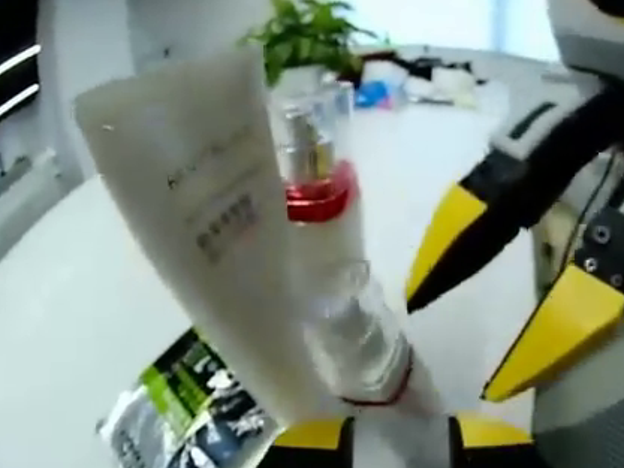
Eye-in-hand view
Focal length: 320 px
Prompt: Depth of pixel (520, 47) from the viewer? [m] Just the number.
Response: 1.433

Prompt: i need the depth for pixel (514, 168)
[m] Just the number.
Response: 0.092

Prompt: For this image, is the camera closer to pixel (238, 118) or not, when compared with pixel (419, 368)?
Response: yes

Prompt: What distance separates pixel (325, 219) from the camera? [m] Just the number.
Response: 0.121

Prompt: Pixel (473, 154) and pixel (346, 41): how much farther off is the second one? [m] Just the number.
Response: 0.348

